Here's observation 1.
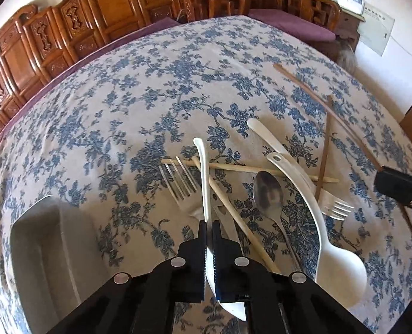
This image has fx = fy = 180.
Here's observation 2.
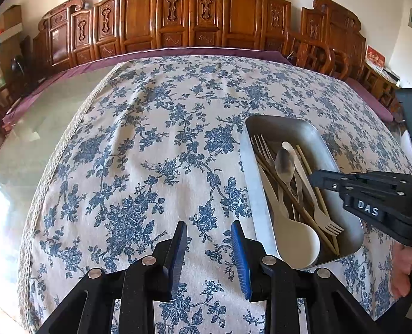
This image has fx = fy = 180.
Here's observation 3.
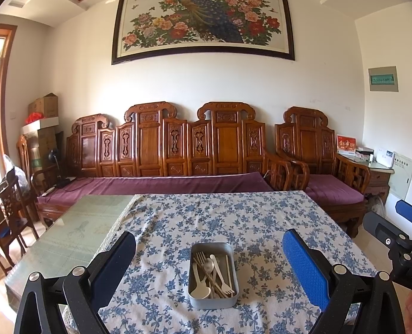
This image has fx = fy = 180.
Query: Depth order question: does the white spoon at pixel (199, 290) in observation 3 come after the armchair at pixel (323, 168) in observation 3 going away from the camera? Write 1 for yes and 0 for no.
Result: 0
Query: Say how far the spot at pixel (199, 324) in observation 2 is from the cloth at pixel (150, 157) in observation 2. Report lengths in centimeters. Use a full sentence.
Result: From the spot at pixel (199, 324) in observation 2 to the cloth at pixel (150, 157) in observation 2 it is 23.0 centimetres.
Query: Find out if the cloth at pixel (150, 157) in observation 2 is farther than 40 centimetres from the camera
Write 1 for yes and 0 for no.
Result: 0
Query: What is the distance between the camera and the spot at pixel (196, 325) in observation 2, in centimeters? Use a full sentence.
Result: The estimated depth of the spot at pixel (196, 325) in observation 2 from the camera is 13.1 centimetres.
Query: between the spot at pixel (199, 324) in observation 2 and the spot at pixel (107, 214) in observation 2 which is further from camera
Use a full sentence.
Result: For the spot at pixel (199, 324) in observation 2 versus the spot at pixel (107, 214) in observation 2, the deeper object is the spot at pixel (107, 214) in observation 2.
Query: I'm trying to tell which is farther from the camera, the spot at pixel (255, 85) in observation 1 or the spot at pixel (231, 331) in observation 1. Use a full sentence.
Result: From the camera's viewpoint, the farther of the spot at pixel (255, 85) in observation 1 and the spot at pixel (231, 331) in observation 1 is the spot at pixel (255, 85) in observation 1.
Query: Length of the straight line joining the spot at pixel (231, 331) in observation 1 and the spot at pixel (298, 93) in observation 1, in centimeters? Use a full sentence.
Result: distance from the spot at pixel (231, 331) in observation 1 to the spot at pixel (298, 93) in observation 1 is roughly 30.3 centimetres
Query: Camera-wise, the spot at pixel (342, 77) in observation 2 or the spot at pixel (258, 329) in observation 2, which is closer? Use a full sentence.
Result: Between the spot at pixel (258, 329) in observation 2 and the spot at pixel (342, 77) in observation 2, the nearer to the camera turns out to be the spot at pixel (258, 329) in observation 2.
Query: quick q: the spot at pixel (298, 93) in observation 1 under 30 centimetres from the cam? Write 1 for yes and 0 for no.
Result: 1
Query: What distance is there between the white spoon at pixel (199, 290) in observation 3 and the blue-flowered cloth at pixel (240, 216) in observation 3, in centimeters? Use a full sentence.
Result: The estimated distance from the blue-flowered cloth at pixel (240, 216) in observation 3 to the white spoon at pixel (199, 290) in observation 3 is 42.7 centimetres.
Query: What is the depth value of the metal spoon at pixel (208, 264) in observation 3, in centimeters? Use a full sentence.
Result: The camera sees the metal spoon at pixel (208, 264) in observation 3 at a depth of 46.3 centimetres.
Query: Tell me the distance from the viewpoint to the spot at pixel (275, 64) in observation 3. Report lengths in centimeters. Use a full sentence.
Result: The spot at pixel (275, 64) in observation 3 is at a depth of 147.2 centimetres.
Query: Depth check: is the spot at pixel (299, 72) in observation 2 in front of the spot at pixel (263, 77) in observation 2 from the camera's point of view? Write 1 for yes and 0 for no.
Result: 0
